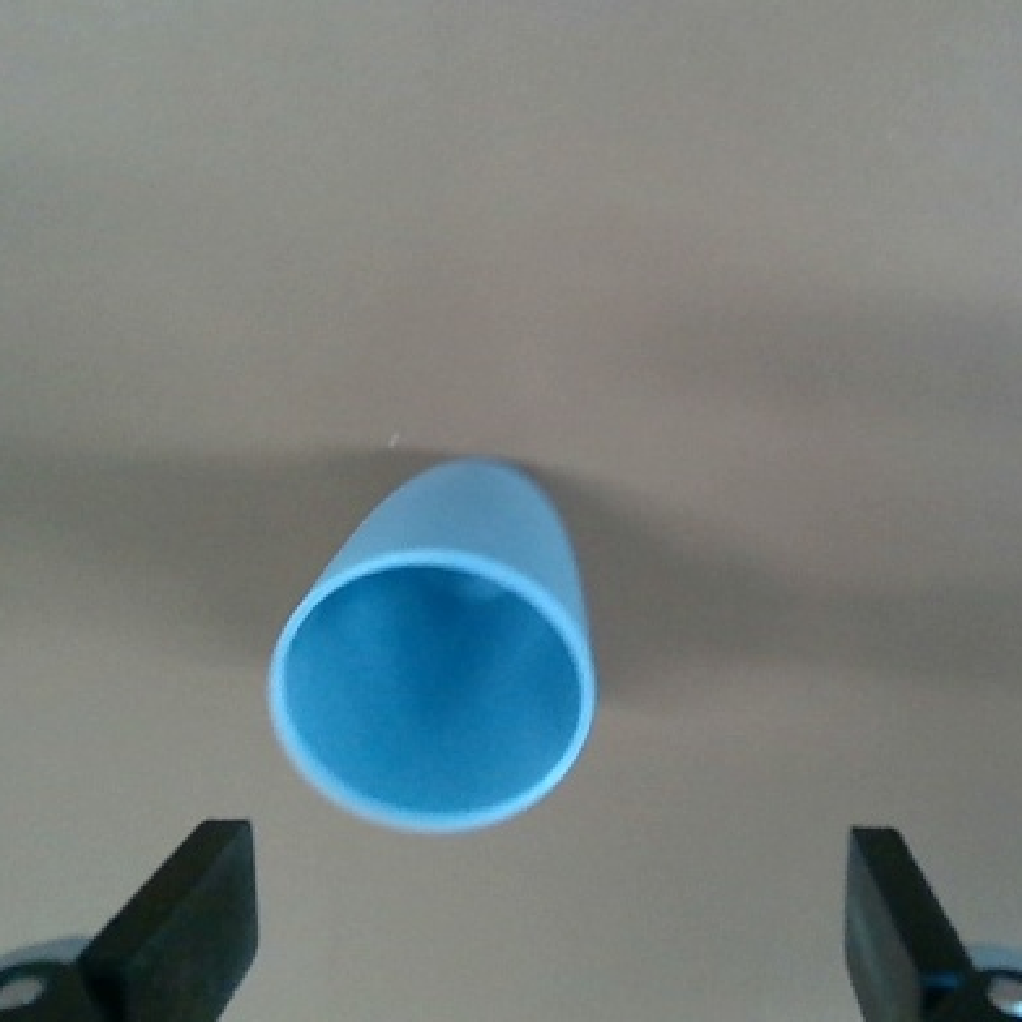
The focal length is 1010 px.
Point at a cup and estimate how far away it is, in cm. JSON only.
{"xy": [431, 681], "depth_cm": 31.2}
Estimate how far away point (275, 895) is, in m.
0.394
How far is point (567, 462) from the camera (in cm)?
33.6
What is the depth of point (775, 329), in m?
0.323
